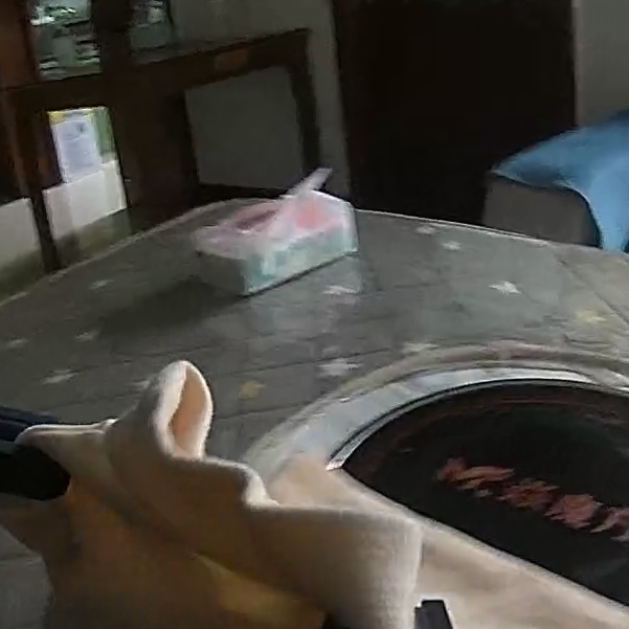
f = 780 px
1. Turn the image a quarter turn anticlockwise: which of the round black cooktop seen at (574, 502) or the tissue pack seen at (281, 241) is then nearer the left-hand edge?
The tissue pack
2. Suppose the round black cooktop seen at (574, 502) was accidentally set down in the tissue pack seen at (281, 241)'s spot. To return it, should it go right or left in this view?
Right
3. Does nudging the tissue pack seen at (281, 241) toward the right edge of the picture mean closing in on the round black cooktop seen at (574, 502) sideways?
Yes
